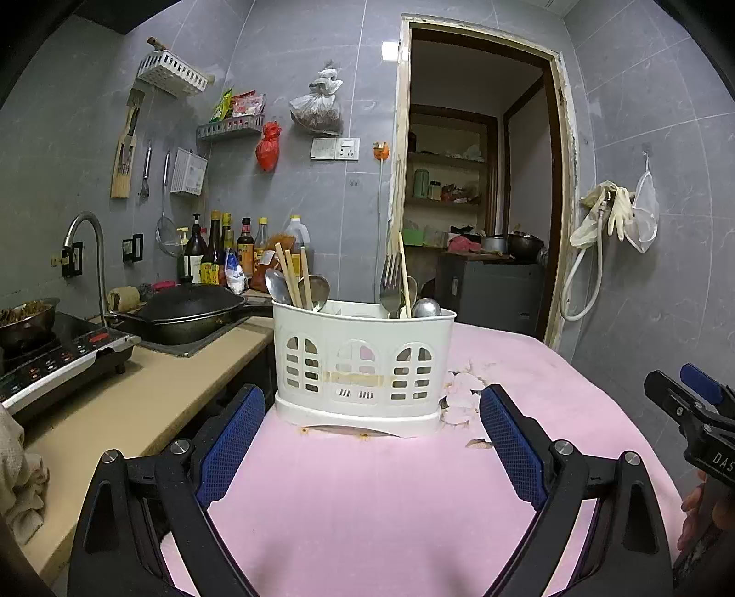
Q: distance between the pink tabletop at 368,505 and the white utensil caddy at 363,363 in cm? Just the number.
12.8
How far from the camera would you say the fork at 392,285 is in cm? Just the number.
30.7
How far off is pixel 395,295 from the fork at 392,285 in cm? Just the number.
1.2
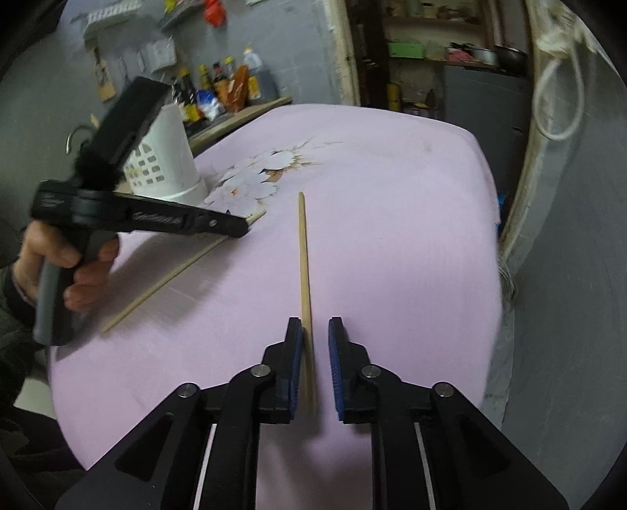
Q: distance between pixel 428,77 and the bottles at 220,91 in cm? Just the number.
160.7
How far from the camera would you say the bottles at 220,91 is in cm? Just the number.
79.4
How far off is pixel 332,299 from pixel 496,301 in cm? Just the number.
11.0
